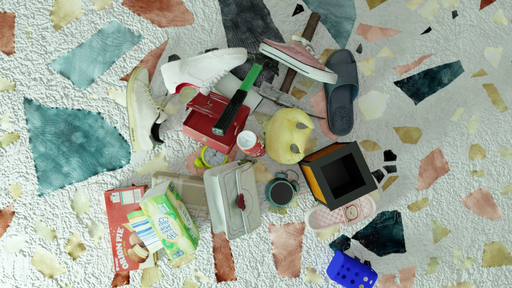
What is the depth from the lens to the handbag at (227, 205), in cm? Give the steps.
Edges: (227, 163), (238, 237)
True size across the view ≈ 21.1 cm
Apparent size = √((238 − 227)² + (237 − 163)²) = 75 px
Focal length ≈ 370 px
Distance from the camera = focal length × true size ÷ apparent size = 370 × 21.1 ÷ 75 = 104.1 cm
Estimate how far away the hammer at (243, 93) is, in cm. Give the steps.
Edges: (263, 54), (223, 135)
True size across the view ≈ 24.7 cm
Apparent size = √((263 − 223)² + (135 − 54)²) = 90 px
Distance from the camera = focal length × true size ÷ apparent size = 370 × 24.7 ÷ 90 = 101.5 cm
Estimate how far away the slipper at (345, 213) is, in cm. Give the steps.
Edges: (304, 221), (376, 206)
True size across the view ≈ 21.9 cm
Apparent size = √((376 − 304)² + (221 − 206)²) = 74 px
Distance from the camera = focal length × true size ÷ apparent size = 370 × 21.9 ÷ 74 = 109.5 cm
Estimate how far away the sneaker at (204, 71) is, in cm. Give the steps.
Edges: (163, 79), (247, 57)
True size across the view ≈ 23.5 cm
Apparent size = √((247 − 163)² + (79 − 57)²) = 87 px
Distance from the camera = focal length × true size ÷ apparent size = 370 × 23.5 ÷ 87 = 99.9 cm
